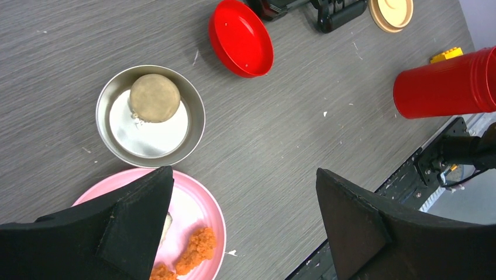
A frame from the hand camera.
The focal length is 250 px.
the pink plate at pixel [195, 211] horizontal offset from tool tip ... left by 70 mm
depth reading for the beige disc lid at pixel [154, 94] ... 297 mm
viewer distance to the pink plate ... 350 mm
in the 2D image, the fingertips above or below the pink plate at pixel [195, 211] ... above
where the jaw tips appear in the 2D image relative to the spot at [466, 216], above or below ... above
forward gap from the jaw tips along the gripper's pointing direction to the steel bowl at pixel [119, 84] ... 151 mm
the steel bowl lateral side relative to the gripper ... left
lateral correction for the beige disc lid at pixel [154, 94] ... left by 108 mm
